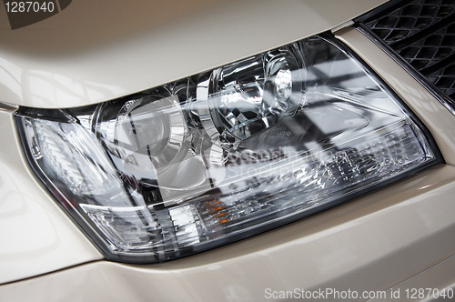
the headlight lens distance to camera: 885 millimetres
